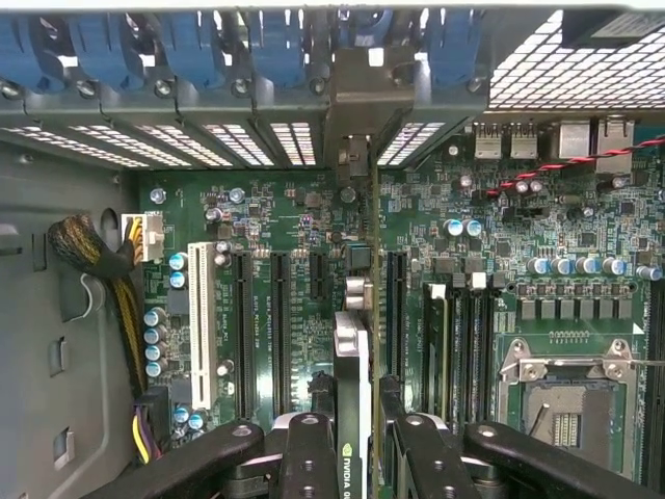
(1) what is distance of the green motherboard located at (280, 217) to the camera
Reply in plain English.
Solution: It's roughly 0.218 m from the lens.
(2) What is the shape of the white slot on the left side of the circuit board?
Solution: Long, narrow rectangle
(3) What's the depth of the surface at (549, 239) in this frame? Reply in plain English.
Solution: Its depth is about 0.220 m.
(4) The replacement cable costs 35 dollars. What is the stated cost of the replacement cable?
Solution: 35 dollars
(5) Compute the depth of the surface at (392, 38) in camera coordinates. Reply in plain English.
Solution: Maybe 0.104 m.
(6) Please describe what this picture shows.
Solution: The picture shows the interior of a computer case, with a black gripper positioned around an upright card above a green circuit board.
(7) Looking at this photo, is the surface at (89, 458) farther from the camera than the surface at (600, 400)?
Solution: No
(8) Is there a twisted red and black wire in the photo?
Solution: Yes, a twisted red and black wire is visible at the upper right.
